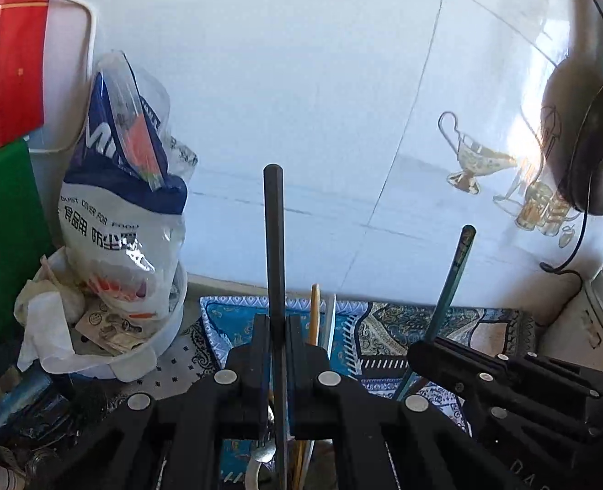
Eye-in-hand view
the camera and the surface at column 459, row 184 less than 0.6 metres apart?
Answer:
yes
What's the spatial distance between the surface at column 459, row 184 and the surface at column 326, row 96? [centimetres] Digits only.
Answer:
18.2
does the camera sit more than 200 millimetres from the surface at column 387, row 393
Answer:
yes
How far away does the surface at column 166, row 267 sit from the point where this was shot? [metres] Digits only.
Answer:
0.221
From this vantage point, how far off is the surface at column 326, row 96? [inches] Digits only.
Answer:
9.2
